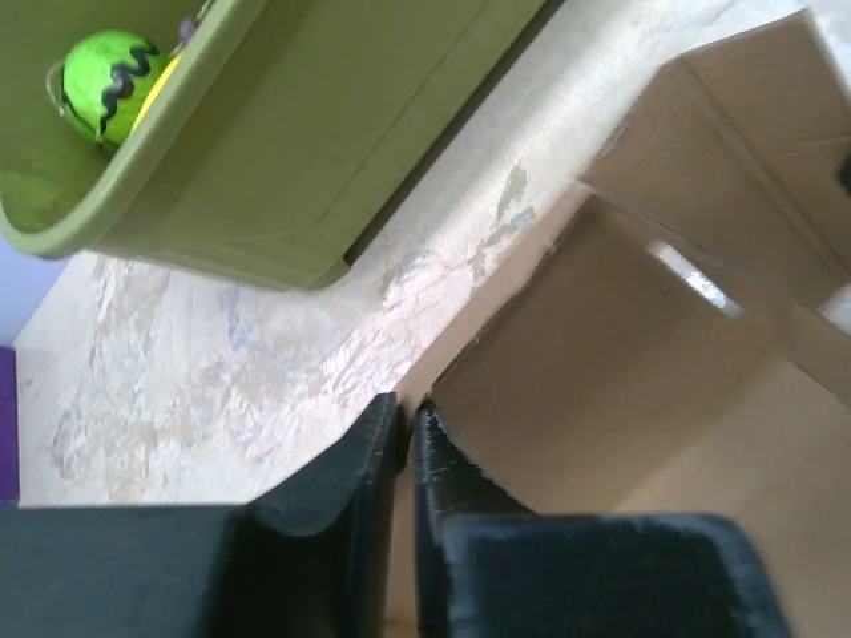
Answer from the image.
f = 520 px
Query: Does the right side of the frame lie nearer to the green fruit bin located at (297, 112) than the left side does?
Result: no
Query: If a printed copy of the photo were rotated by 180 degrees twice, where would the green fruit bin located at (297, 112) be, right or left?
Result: left
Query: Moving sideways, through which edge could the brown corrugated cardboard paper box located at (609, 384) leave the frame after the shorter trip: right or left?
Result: right
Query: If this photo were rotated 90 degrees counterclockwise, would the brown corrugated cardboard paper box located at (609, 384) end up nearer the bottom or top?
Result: top
